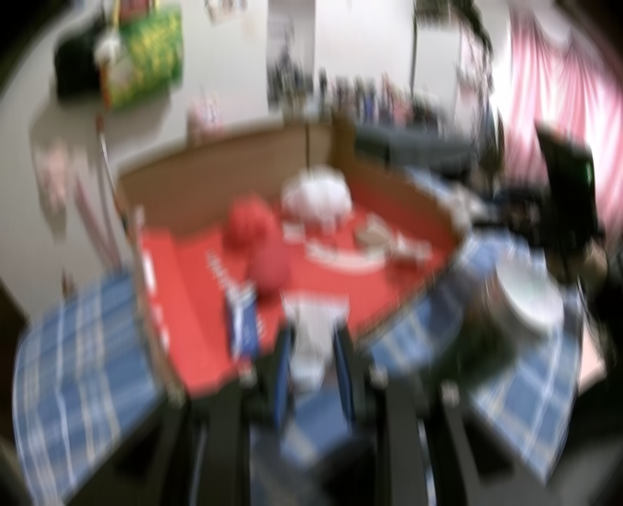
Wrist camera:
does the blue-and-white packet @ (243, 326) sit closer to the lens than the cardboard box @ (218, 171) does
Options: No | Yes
Yes

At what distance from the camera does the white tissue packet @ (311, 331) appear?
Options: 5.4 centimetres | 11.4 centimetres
11.4 centimetres

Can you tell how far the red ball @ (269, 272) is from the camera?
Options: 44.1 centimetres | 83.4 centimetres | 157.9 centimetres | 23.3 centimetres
23.3 centimetres

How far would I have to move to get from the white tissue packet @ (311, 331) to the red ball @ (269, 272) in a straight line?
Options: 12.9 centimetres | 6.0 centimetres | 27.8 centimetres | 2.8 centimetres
12.9 centimetres

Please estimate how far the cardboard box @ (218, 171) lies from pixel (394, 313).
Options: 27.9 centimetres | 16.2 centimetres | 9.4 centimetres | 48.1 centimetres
27.9 centimetres

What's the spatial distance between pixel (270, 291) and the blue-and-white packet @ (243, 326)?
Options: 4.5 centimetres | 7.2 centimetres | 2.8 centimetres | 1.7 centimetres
4.5 centimetres

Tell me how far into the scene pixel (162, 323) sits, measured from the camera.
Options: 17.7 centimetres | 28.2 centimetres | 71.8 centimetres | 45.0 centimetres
17.7 centimetres

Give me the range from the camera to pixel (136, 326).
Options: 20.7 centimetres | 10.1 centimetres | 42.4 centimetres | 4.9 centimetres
20.7 centimetres

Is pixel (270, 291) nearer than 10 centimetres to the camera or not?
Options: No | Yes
No

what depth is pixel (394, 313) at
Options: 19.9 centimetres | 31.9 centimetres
19.9 centimetres

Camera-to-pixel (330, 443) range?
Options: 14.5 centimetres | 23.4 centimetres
14.5 centimetres

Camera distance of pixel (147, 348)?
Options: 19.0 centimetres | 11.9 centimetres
19.0 centimetres

